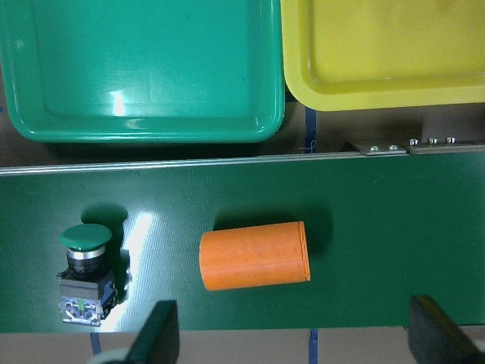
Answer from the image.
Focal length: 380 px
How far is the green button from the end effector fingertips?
21.2 cm
